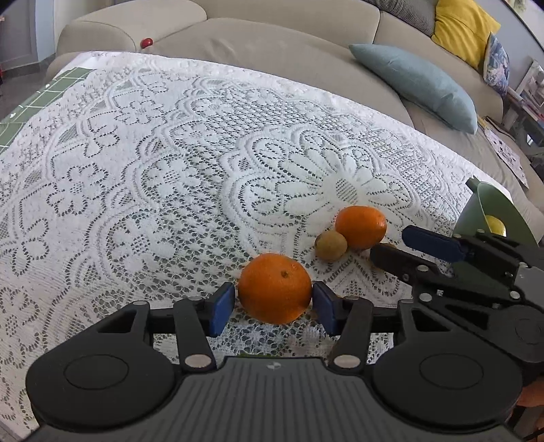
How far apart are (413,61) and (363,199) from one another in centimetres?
64.4

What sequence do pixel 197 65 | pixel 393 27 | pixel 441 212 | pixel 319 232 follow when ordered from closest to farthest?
1. pixel 319 232
2. pixel 441 212
3. pixel 197 65
4. pixel 393 27

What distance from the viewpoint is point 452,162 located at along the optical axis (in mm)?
437

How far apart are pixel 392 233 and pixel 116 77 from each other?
0.472m

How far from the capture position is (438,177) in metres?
0.368

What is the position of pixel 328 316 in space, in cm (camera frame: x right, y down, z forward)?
(2.5, 4.0, 10.7)

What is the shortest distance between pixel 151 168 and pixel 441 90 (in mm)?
749

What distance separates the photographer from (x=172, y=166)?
0.225 metres

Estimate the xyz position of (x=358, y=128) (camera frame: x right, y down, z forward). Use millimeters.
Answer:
(139, -160, 374)

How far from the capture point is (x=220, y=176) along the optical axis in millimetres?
231

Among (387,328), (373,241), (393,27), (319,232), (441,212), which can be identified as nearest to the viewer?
(387,328)

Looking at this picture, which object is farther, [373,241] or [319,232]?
[319,232]

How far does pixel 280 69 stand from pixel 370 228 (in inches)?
16.67

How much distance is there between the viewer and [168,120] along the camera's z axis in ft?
0.873

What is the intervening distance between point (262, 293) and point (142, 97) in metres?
0.317

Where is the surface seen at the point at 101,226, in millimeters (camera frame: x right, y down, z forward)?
(-139, -1, 171)

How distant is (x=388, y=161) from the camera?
33.9 centimetres

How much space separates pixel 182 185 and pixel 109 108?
0.185 m

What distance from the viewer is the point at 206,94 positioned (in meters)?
0.318

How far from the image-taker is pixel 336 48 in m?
0.675

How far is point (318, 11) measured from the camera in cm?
78.9

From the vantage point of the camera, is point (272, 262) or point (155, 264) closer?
point (272, 262)

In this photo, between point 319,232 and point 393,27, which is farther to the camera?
point 393,27
